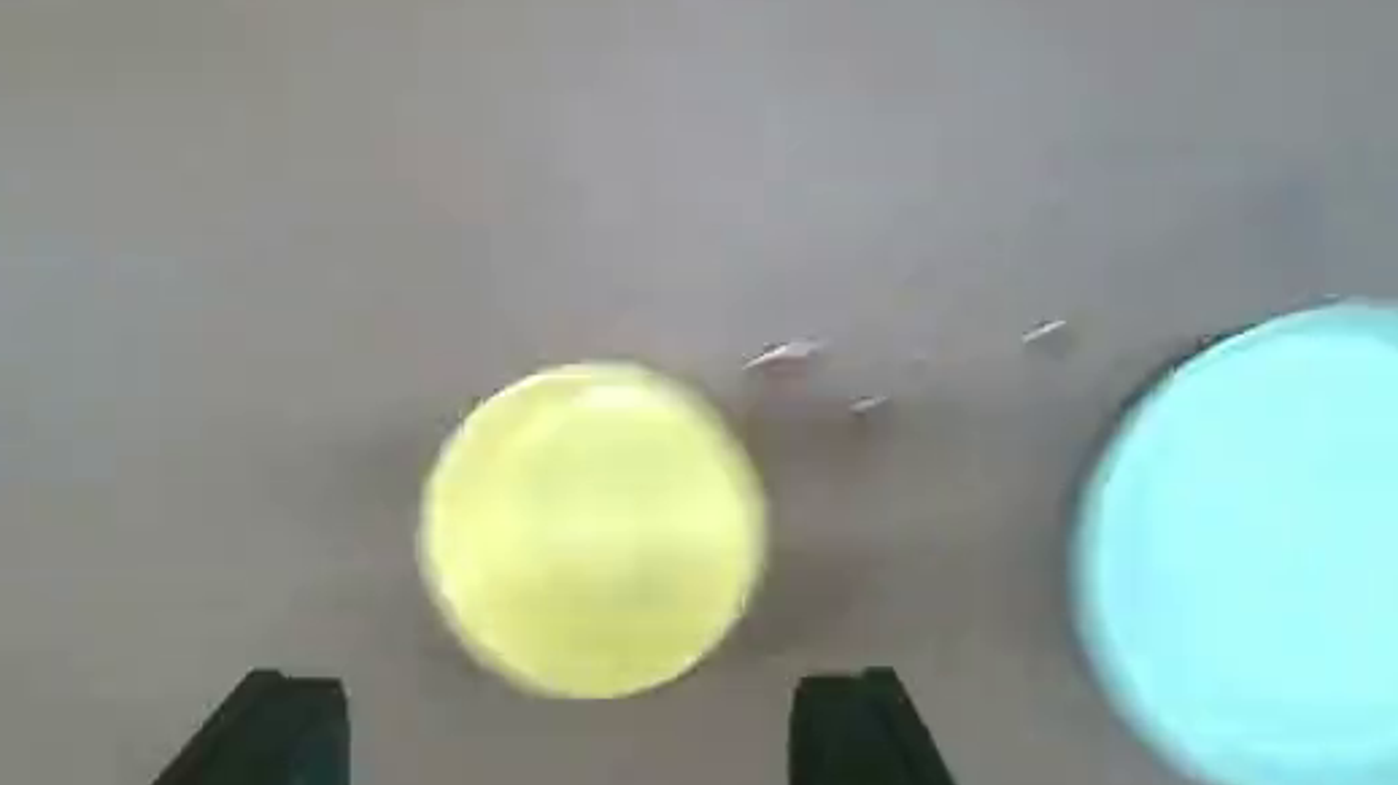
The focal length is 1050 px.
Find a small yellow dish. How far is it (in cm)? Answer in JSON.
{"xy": [589, 530], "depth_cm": 40.8}
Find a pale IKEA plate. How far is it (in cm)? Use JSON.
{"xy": [1299, 557], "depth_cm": 38.3}
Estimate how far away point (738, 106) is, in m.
0.398
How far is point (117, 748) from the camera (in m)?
0.442
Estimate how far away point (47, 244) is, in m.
0.431
